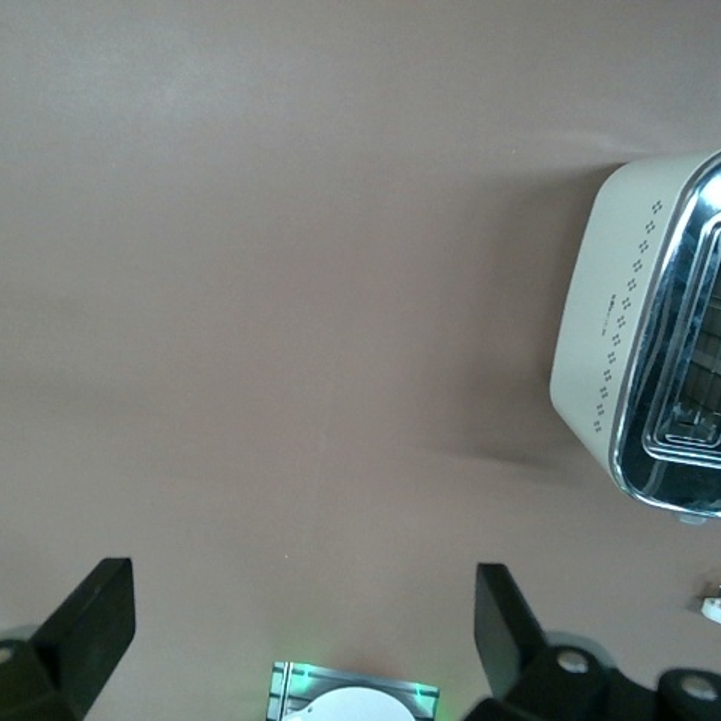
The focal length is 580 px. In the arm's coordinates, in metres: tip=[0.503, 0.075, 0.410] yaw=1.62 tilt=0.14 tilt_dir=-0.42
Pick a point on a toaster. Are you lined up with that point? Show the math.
Toaster: at (690, 374)
Spot straight below the gripper: (360, 321)
Gap right in the image: about 0.241 m
Gap up in the image: about -0.013 m
Image right, in the arm's axes = (cos(yaw), sin(yaw)) = (cos(1.62), sin(1.62)) = (-0.049, 0.999)
Image up, in the arm's axes = (-sin(yaw), cos(yaw)) = (-0.999, -0.049)
Move = gap right * image right + gap up * image up = 0.241 * (-0.049, 0.999) + (-0.013) * (-0.999, -0.049) = (0.001, 0.241) m
Goal = tip + move = (0.503, 0.075) + (0.001, 0.241) = (0.504, 0.316) m
Distance to move = sqrt(0.001^2 + 0.241^2) = 0.241 m
Lined up (within 0.02 m)? 0.241 >= 0.02, so no
